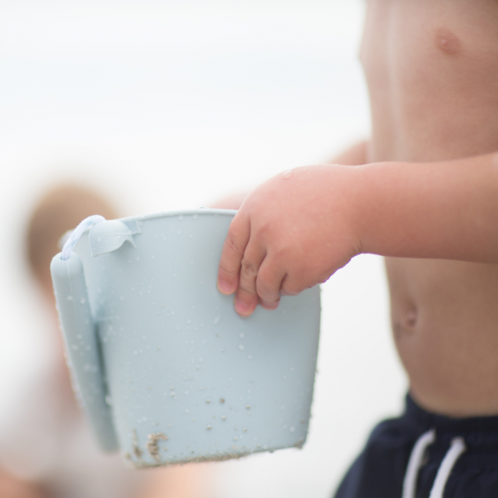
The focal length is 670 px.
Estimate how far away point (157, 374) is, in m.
0.365
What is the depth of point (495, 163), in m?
0.335
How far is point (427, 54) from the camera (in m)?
0.437
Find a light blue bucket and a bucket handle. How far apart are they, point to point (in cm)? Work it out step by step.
Light blue bucket: pixel (180, 345), depth ≈ 36.2 cm
Bucket handle: pixel (83, 343), depth ≈ 36.9 cm
Difference in the image plane ≈ 5.4 cm
Depth difference = 36.9 - 36.2 = 0.7 cm
Distance = √(difference in the image plane² + depth difference²) = √(5.4² + 0.7²) = 5.4 cm
